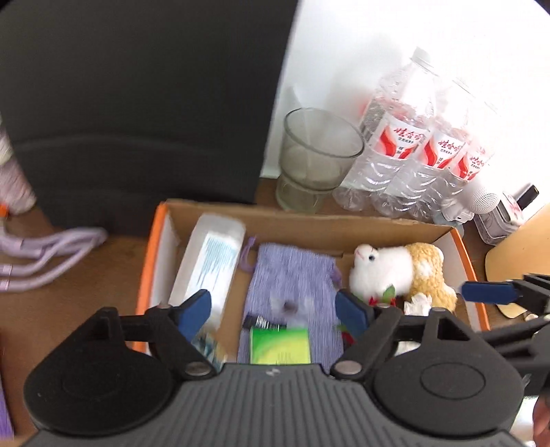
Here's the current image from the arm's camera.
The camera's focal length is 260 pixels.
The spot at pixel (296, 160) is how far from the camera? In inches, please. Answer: 9.8 in
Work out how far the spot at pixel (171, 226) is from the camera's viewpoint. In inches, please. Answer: 8.4 in
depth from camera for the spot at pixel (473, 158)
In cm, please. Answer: 24.0 cm
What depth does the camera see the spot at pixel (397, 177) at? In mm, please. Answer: 281 mm
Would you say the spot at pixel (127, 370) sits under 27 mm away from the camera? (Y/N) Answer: N
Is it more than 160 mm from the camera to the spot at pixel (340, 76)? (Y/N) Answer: Y
